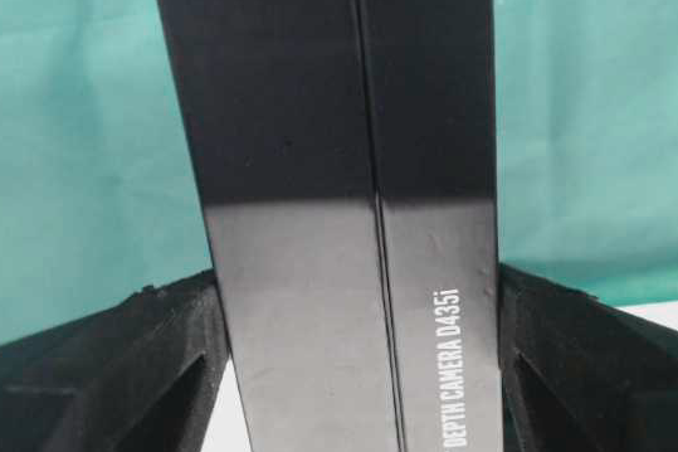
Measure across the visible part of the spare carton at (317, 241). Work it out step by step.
Physical span ≈ 5.3 cm
Opposite edges: (210, 245), (496, 235)
Apparent span = √((496 − 210)² + (245 − 235)²) = 286 px
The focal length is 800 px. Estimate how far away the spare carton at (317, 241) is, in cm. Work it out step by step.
Distance = focal length × physical span / apparent span = 800 × 5.3 / 286 = 14.8 cm
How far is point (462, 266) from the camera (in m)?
0.15
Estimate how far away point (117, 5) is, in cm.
42.8
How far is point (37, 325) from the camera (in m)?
0.50
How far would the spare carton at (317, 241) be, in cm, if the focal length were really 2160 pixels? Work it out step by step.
Distance = focal length × physical span / apparent span = 2160 × 5.3 / 286 = 40.0 cm
